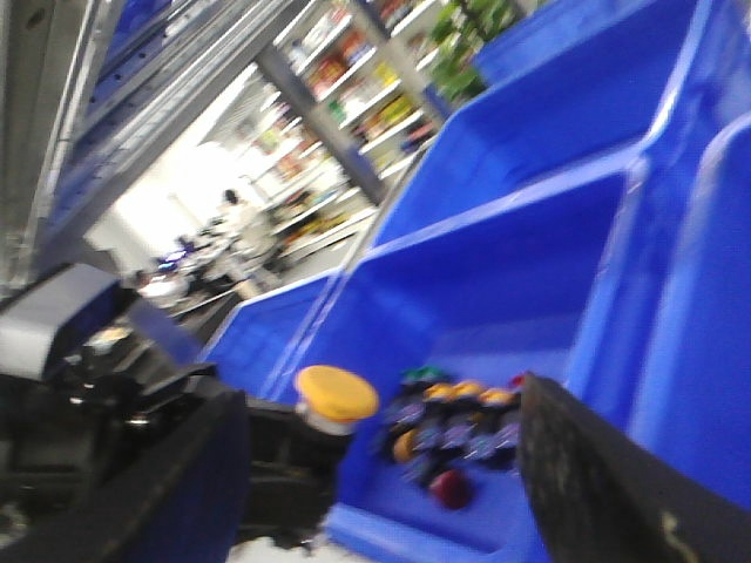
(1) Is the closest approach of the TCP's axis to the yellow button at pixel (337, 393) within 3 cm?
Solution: no
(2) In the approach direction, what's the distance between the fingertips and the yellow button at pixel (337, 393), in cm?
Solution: around 12.0 cm
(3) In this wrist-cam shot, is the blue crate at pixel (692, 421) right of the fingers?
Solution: yes
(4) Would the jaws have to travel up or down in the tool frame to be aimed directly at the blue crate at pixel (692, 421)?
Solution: down
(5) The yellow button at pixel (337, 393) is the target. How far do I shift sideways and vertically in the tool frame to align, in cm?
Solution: left 1.9 cm, down 7.0 cm
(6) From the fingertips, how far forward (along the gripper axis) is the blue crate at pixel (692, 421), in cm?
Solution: around 14.8 cm
